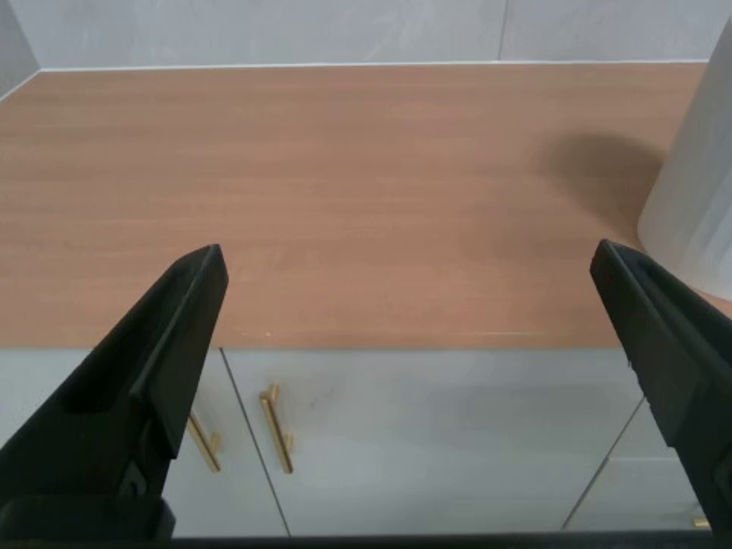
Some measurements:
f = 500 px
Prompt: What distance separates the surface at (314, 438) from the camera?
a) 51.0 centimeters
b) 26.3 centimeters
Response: a)

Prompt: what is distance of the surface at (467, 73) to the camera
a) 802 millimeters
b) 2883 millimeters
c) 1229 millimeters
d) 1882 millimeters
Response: a)

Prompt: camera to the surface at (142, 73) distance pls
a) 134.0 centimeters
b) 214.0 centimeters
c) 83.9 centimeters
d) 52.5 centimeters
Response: c)

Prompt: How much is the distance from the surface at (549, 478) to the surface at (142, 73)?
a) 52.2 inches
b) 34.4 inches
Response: b)

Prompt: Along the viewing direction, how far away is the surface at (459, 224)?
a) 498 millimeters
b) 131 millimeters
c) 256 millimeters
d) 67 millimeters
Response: a)

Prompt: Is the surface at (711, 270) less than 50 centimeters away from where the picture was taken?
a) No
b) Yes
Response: b)

